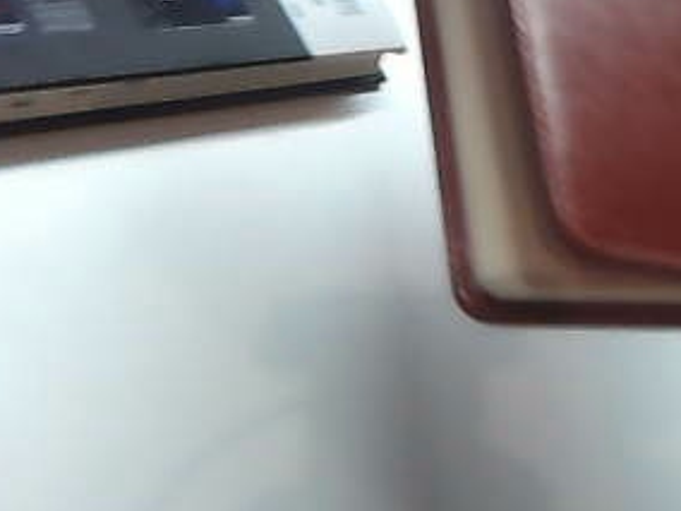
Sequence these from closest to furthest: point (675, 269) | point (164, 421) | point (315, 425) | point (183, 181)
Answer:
point (675, 269) → point (164, 421) → point (315, 425) → point (183, 181)

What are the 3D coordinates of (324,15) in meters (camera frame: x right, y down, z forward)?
(-0.006, -0.089, 0.411)

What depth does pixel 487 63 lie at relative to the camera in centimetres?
24.5

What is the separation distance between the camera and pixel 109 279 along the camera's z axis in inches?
13.21

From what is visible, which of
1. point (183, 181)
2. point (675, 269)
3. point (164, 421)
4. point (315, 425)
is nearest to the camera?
point (675, 269)

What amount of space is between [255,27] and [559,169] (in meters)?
0.193

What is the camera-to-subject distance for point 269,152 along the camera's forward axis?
39.4 cm

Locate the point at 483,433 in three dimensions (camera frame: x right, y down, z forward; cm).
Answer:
(5.0, 6.2, 37.5)

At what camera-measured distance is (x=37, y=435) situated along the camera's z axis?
0.982 feet

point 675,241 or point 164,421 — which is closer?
point 675,241

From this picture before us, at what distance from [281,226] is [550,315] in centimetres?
15.8

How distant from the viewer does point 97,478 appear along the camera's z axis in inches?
11.87

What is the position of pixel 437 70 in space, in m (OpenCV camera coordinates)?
(0.023, -0.043, 0.254)

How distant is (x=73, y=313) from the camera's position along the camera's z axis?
0.324m

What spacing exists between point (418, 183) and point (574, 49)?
0.187 metres

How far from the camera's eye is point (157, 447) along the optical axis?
1.032 feet

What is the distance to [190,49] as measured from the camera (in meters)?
0.368

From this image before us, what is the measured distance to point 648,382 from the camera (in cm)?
43.0

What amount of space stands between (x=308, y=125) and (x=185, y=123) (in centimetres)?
5.1

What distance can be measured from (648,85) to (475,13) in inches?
1.68

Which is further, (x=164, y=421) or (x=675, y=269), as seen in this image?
(x=164, y=421)

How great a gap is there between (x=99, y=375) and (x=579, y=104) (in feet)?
0.531

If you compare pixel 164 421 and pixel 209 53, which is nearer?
pixel 164 421
